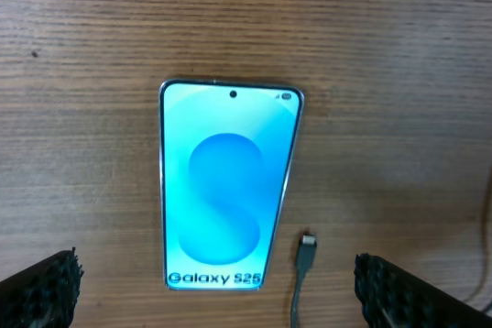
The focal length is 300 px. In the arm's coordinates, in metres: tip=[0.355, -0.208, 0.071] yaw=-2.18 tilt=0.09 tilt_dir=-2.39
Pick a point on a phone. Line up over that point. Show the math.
Phone: pixel (227, 121)
Going straight down, the gripper lands at: (209, 164)
Gap right in the image ≈ 0.009 m
Gap up in the image ≈ 0.025 m
Image right, in the arm's axes = (cos(yaw), sin(yaw)) = (cos(-2.18), sin(-2.18)) = (-0.572, -0.820)
Image up, in the arm's axes = (-sin(yaw), cos(yaw)) = (0.820, -0.572)
Move = gap right · image right + gap up · image up = 0.009 · (-0.572, -0.820) + 0.025 · (0.820, -0.572) = (0.015, -0.022) m
New position = tip + move = (0.355, -0.208) + (0.015, -0.022) = (0.370, -0.230) m
Distance to move = √(0.015² + (-0.022)²) = 0.027 m
Lined up already (within 0.02 m)? 0.027 ≥ 0.02, so no
